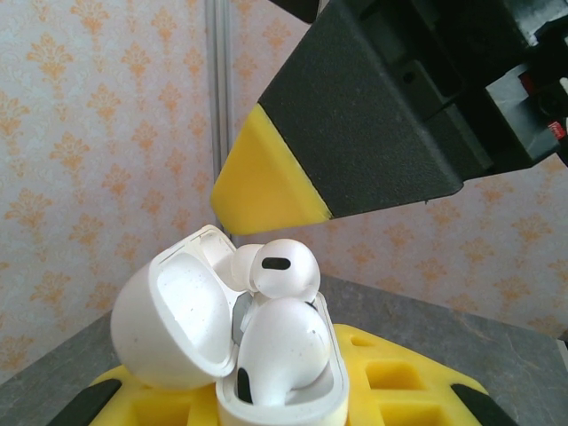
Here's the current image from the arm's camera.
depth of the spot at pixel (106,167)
22 inches

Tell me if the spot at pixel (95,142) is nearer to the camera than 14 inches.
No

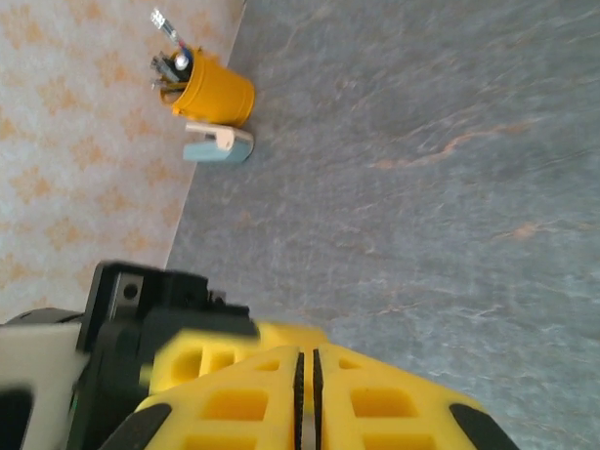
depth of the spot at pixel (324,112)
20 inches

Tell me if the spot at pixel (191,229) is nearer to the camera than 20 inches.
No

